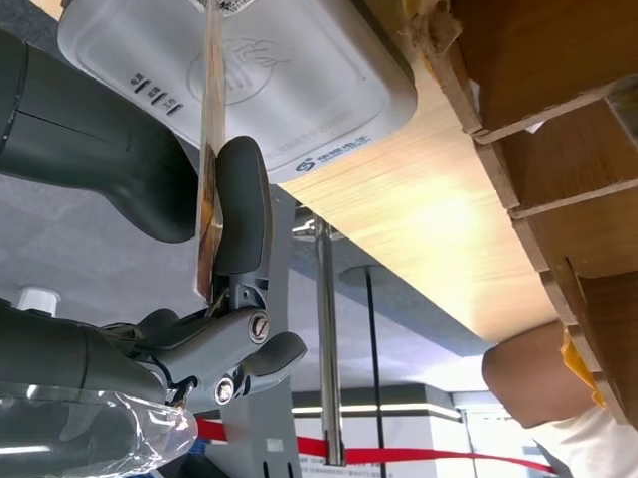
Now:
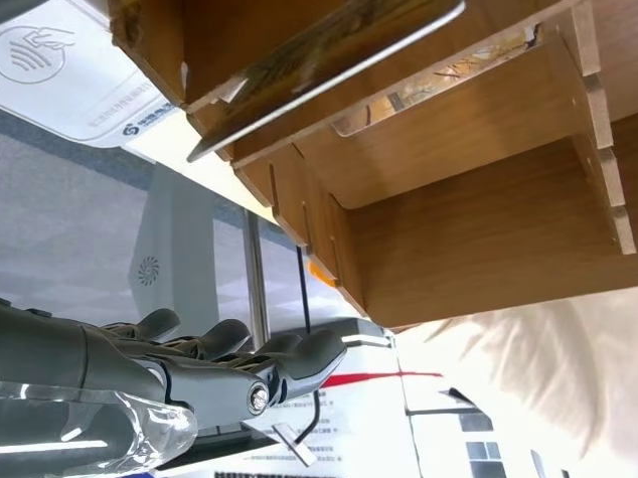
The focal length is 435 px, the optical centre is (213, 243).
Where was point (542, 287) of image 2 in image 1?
out of view
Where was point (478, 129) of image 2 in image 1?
out of view
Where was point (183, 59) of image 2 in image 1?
[470, 78]
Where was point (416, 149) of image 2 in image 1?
out of view
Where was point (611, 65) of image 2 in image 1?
out of view
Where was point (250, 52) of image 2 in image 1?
[615, 60]
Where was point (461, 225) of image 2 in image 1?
out of view
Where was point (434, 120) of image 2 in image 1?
out of view
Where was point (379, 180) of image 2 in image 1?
out of view
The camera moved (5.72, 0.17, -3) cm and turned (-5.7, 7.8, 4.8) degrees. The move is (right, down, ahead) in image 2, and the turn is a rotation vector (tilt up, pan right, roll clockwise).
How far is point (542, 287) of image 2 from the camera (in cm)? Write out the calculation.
In image 1: out of view, so can't triangulate
Depth by eye ≈ 16.5 cm
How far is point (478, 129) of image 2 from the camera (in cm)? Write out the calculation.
In image 1: out of view, so can't triangulate
Depth by eye ≈ 17.7 cm
